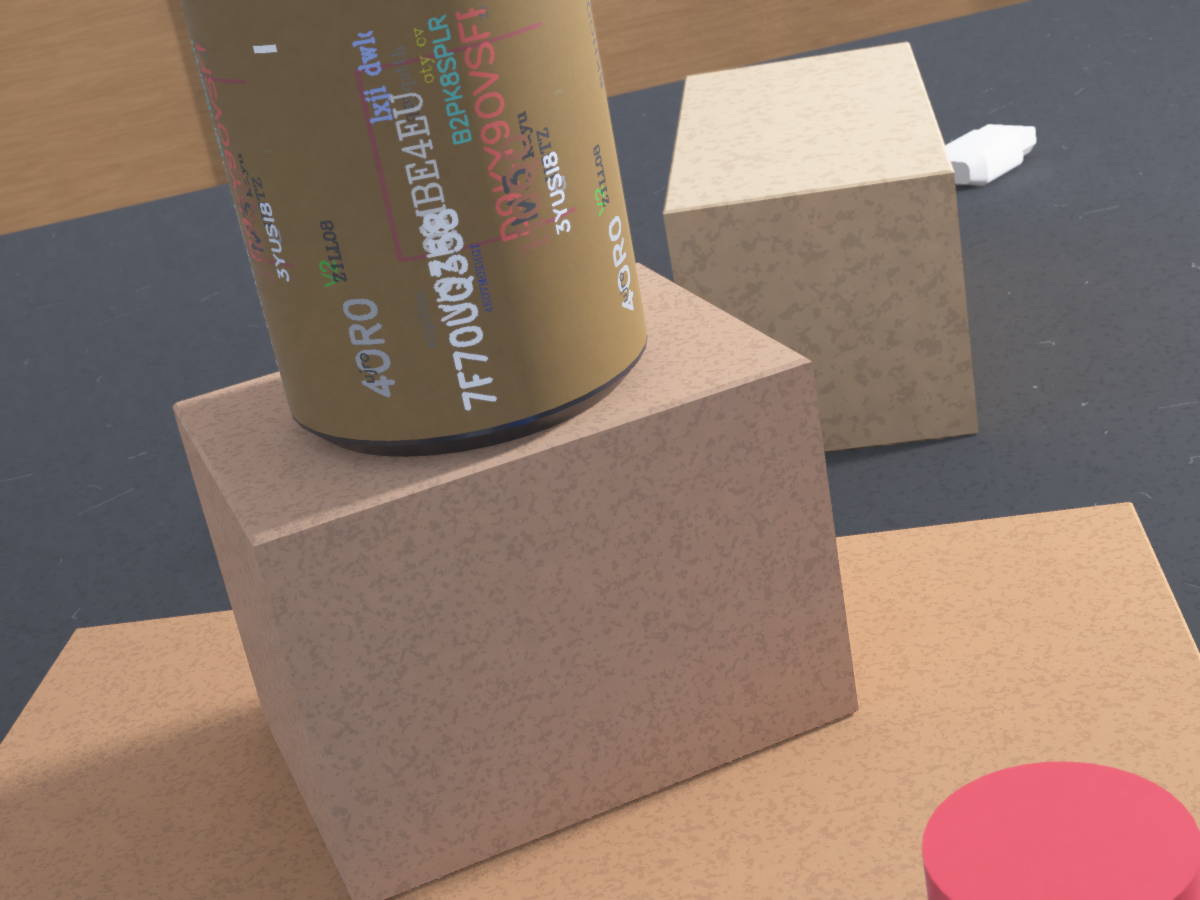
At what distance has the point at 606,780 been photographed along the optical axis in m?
0.320

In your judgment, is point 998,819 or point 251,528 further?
point 251,528

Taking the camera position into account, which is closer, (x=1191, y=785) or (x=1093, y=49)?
(x=1191, y=785)

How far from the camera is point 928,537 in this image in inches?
15.59

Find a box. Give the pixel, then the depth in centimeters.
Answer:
(831, 235), 51.9 centimeters

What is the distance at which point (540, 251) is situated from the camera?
0.285m

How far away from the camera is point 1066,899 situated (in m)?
0.187

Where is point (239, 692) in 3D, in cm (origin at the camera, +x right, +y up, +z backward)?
(-7.9, -5.3, -38.7)

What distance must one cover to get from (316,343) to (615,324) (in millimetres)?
50

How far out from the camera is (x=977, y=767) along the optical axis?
1.038ft

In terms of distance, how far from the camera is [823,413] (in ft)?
1.782

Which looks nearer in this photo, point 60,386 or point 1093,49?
point 60,386

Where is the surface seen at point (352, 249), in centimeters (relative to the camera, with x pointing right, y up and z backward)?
(-3.9, 3.2, -28.0)

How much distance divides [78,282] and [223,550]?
0.577 metres

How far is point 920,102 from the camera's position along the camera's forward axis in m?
0.581

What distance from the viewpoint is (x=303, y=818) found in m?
0.339

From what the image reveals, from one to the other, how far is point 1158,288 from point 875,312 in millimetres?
150

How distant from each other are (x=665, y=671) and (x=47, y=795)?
0.136 meters
